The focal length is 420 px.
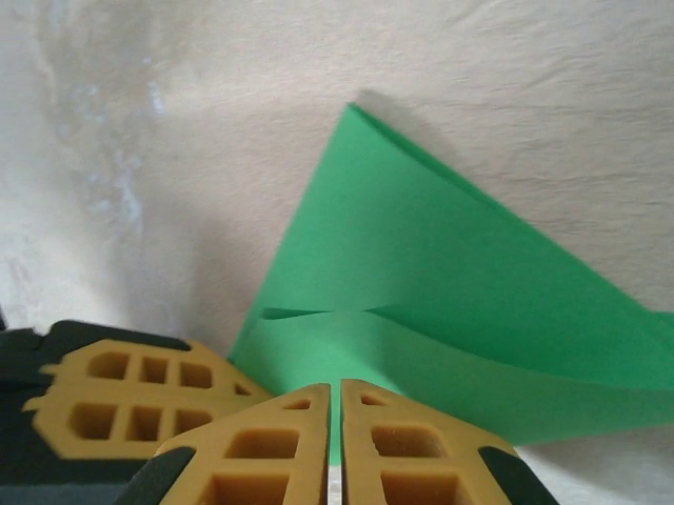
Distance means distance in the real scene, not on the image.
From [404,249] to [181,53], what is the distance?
86mm

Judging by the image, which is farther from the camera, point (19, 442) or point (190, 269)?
point (190, 269)

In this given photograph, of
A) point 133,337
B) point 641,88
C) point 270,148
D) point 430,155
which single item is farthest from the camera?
point 133,337

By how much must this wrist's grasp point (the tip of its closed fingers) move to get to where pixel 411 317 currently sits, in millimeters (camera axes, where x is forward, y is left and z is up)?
(0, -17, 19)

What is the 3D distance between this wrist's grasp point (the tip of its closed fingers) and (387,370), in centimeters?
1.5

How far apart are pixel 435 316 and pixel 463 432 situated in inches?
1.08

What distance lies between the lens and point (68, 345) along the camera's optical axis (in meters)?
0.12

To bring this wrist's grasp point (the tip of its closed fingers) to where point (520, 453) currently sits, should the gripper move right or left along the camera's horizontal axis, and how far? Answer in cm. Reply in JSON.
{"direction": "right", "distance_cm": 3.9}

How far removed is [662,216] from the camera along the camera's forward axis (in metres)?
0.06

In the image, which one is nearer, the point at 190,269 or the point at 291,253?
the point at 291,253

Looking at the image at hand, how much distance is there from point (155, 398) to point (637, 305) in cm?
11.1

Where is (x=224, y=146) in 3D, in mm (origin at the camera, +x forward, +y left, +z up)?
(117, 31, 29)

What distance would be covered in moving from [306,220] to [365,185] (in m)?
0.02

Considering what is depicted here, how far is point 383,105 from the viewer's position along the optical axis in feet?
0.28

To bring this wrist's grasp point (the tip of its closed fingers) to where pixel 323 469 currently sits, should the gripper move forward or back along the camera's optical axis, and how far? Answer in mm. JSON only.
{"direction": "back", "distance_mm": 34}

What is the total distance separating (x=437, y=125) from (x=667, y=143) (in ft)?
0.12

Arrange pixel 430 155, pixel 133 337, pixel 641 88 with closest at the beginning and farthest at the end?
pixel 641 88
pixel 430 155
pixel 133 337

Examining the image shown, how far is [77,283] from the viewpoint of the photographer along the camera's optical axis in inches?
7.94

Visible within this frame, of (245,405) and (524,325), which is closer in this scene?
(524,325)

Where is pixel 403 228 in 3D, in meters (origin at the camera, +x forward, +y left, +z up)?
(0.089, -0.015, 0.005)

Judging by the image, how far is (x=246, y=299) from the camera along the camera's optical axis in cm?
12.9

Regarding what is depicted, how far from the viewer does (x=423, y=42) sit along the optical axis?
7.8cm

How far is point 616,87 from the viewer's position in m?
0.06

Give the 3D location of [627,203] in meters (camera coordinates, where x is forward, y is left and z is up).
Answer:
(0.066, -0.047, 0.008)

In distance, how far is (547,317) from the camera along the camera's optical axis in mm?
76

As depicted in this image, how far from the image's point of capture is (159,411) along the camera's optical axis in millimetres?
108

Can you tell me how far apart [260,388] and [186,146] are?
0.08 m
